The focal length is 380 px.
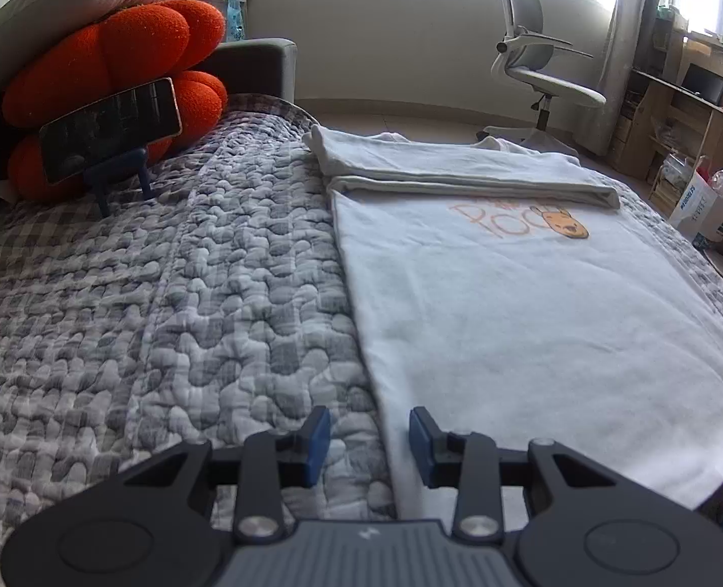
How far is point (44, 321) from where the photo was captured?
0.727 ft

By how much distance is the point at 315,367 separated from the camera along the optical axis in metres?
0.18

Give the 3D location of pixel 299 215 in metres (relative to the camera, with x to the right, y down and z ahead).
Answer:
(-0.049, -0.063, 0.295)

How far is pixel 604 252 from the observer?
0.29 metres

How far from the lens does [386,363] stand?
184 mm

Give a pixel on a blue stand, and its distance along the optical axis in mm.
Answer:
(118, 171), 317 mm

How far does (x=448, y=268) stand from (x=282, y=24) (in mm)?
2104

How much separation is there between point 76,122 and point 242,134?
24.2 cm

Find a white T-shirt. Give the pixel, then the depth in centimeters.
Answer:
(524, 296), 23.7 centimeters

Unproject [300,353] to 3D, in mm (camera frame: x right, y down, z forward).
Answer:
(-31, 31, 191)

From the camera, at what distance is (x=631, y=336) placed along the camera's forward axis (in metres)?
0.22

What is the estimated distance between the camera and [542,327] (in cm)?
21.6

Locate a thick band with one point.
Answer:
(474, 180)

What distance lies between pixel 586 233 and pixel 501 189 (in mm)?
95

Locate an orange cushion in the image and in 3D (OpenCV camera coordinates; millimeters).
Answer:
[116, 74], at (-303, -282, 337)

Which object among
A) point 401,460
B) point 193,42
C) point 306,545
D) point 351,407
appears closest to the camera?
point 306,545

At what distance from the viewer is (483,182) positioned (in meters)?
0.35

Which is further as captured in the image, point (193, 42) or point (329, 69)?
point (329, 69)

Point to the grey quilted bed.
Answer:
(171,301)

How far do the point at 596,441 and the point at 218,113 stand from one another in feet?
1.88

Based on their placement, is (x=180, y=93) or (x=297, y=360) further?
(x=180, y=93)

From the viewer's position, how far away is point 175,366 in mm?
184

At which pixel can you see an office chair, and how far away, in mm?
(540,64), 1536 mm
